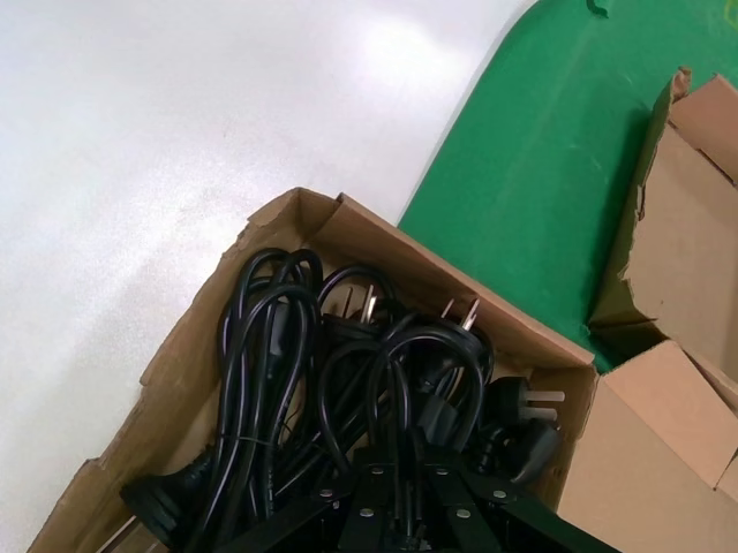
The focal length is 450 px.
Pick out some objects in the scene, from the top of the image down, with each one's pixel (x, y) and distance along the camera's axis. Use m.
1. green mat: [524, 195]; 0.342 m
2. brown cardboard box: [672, 271]; 0.384 m
3. brown cardboard box: [172, 418]; 0.214 m
4. brown cardboard box: [654, 469]; 0.292 m

